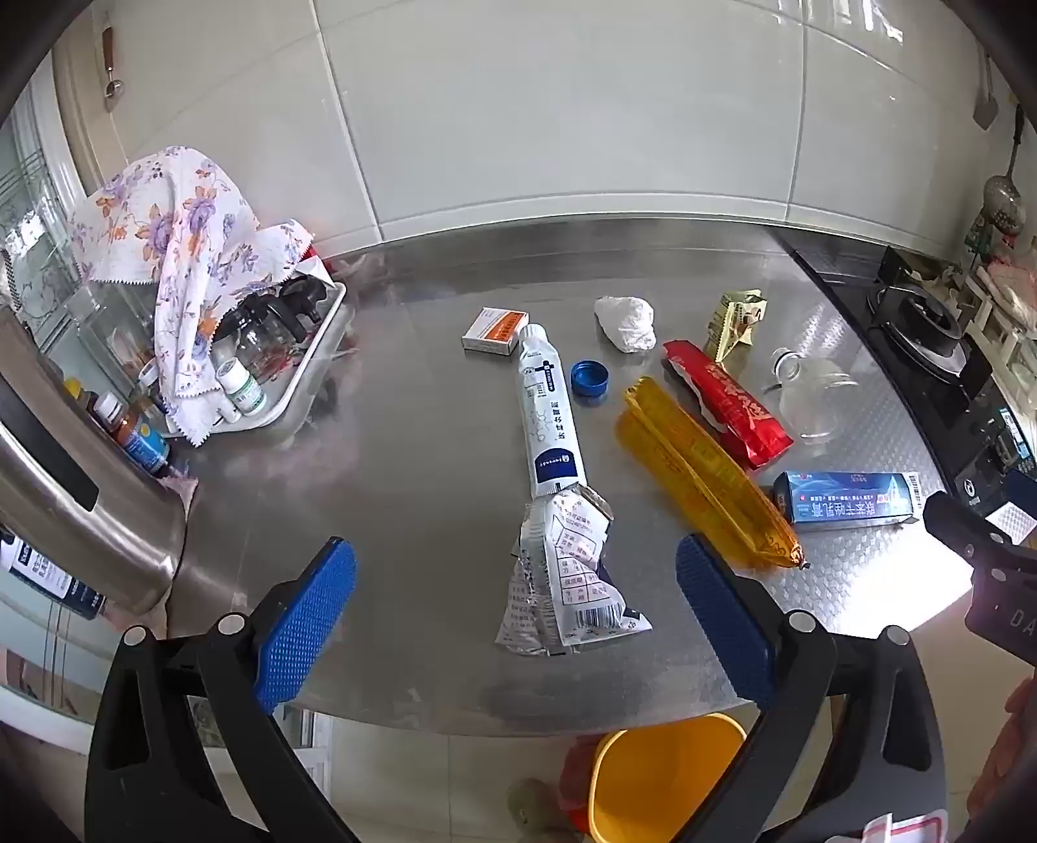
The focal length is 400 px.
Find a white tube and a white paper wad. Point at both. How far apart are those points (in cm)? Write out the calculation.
White tube: at (548, 415), depth ≈ 30.8 cm
White paper wad: at (625, 321), depth ≈ 33.9 cm
Gap across the image ≈ 11.2 cm
Depth gap = 33.9 - 30.8 = 3.1 cm
Distance = sqrt(gap across the image^2 + depth gap^2) = sqrt(11.2^2 + 3.1^2) = 11.6 cm
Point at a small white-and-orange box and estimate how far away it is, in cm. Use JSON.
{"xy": [495, 331], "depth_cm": 37.5}
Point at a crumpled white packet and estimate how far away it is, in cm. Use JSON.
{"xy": [567, 576], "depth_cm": 18.4}
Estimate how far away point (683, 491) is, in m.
0.267
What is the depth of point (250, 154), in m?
0.349
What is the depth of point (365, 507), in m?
0.292
